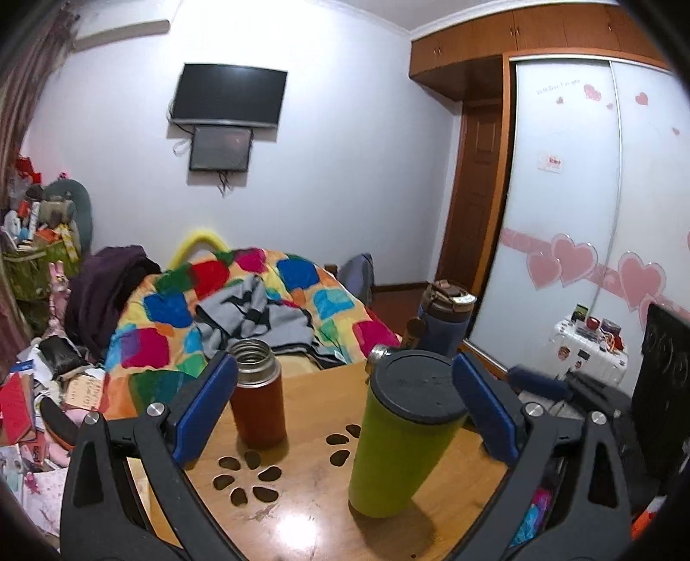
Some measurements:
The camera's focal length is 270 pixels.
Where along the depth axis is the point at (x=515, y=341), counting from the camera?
~4.3 ft

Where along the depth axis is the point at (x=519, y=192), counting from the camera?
~4.1 ft

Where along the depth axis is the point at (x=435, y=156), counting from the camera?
~7.5 ft

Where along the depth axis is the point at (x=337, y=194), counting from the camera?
~6.5 ft

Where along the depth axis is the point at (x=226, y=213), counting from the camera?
~5.5 ft

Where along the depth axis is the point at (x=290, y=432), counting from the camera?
~0.9 ft

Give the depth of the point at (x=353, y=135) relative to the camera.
~6.1 ft

